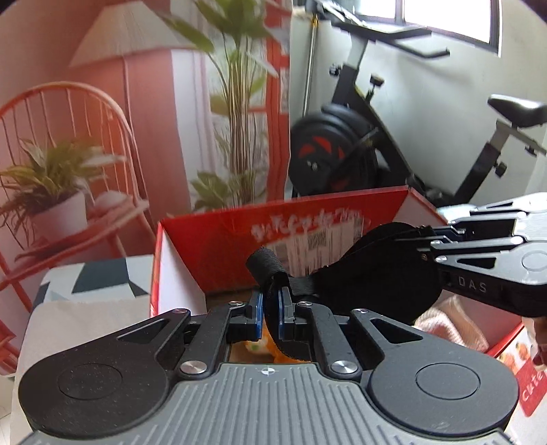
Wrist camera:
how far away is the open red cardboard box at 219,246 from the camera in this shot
27.1 centimeters.
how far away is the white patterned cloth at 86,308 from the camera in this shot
29.2 centimeters.
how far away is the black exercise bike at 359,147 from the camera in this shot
87.9 centimeters.
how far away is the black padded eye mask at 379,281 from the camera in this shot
18.5 centimeters.
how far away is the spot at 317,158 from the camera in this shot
107.0 centimeters.
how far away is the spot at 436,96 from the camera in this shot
78.7 centimeters.
